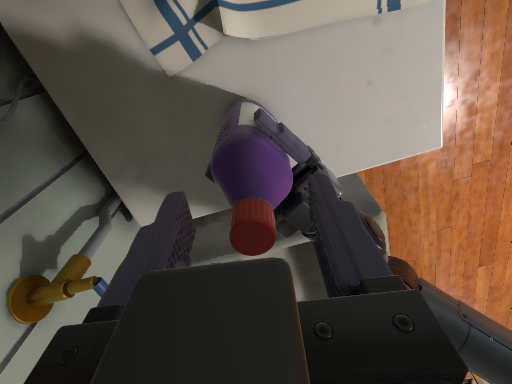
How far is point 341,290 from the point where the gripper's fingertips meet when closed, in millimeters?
81

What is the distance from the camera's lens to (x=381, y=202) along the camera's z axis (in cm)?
152.8

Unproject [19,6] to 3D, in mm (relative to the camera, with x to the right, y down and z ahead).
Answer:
(-296, -232, 348)

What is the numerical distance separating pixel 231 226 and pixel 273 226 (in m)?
0.03

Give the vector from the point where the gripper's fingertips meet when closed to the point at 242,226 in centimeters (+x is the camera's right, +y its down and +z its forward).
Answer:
(-0.5, 1.8, 3.7)

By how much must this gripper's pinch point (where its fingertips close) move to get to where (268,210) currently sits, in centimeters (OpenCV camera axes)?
(1.3, 0.7, 5.3)

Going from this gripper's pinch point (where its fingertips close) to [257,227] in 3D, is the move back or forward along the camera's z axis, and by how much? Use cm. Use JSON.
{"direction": "forward", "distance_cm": 3.8}

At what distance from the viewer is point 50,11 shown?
0.35m

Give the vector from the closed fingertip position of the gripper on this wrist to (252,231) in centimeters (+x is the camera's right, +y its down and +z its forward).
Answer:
(0.2, 2.1, 4.0)

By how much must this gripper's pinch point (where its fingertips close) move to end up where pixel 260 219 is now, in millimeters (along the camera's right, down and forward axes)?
(7, 13, 37)

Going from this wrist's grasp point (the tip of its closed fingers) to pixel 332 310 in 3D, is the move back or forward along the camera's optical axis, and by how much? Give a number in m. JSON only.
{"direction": "back", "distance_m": 0.091}

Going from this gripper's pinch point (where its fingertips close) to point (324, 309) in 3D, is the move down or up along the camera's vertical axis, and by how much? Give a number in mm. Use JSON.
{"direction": "down", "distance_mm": 22}

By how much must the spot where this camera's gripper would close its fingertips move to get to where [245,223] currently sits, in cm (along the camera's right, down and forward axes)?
(-0.3, 1.5, 3.6)

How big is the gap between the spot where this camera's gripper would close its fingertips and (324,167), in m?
0.21

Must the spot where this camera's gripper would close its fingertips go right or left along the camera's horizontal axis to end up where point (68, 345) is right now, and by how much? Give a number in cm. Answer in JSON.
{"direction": "left", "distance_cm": 4.3}

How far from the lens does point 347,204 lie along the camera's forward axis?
11.9 centimetres

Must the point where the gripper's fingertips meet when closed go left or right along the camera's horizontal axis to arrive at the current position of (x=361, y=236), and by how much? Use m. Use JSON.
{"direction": "right", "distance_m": 0.042}

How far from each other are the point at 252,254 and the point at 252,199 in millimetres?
42

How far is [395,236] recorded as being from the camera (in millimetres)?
1653

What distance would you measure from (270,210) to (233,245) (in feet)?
0.13
